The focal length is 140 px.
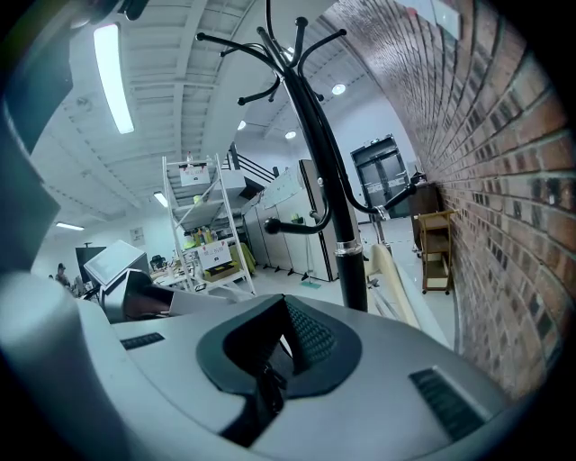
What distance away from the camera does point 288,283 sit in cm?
216.5

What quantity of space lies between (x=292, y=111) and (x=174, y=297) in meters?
6.285

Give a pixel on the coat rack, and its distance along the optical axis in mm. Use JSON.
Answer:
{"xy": [319, 154], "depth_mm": 204}

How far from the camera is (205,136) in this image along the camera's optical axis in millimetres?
1671

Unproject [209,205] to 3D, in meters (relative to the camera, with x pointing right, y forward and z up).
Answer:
(-0.850, 1.363, 0.257)

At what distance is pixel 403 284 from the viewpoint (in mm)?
162

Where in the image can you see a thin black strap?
[267, 383]

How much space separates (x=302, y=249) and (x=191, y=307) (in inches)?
80.49

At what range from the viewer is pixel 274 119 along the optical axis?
4.648 metres

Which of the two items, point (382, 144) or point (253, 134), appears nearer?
point (382, 144)

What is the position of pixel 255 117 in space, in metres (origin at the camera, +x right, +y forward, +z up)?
(-1.207, 4.271, 4.275)

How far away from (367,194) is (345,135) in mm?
2480

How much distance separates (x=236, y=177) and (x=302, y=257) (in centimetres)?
305.2

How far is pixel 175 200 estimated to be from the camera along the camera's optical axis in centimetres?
169.1

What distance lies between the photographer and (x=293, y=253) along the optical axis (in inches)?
91.44

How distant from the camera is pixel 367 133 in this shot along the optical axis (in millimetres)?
3851

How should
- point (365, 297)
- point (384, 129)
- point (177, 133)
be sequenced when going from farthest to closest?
point (384, 129)
point (177, 133)
point (365, 297)

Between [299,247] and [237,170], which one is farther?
[237,170]

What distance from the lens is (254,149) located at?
4764 mm
